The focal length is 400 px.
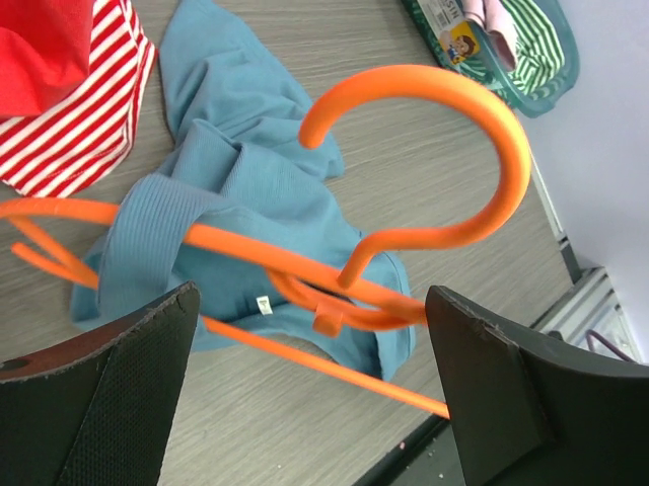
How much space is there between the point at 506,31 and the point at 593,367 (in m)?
0.508

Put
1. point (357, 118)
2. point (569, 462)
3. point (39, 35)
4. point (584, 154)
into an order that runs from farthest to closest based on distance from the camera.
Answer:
point (584, 154) → point (357, 118) → point (39, 35) → point (569, 462)

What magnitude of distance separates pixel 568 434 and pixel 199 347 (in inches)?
11.12

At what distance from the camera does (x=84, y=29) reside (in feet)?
0.593

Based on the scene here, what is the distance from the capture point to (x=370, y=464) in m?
0.382

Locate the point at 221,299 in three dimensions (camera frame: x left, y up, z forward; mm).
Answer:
(84, -44, 322)

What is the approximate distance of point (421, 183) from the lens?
0.490 m

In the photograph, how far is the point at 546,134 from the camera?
68.8cm

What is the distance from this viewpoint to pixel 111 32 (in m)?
0.270

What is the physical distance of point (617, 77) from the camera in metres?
0.588

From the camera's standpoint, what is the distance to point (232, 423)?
32.2 cm

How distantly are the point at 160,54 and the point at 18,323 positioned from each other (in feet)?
0.788

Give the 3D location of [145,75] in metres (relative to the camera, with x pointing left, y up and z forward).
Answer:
(0.150, 0.142, 0.329)

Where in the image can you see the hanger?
[416,80]

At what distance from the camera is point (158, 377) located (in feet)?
0.362

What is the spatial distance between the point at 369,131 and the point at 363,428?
320 mm

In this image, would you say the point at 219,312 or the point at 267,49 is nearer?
the point at 219,312

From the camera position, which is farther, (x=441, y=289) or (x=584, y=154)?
(x=584, y=154)
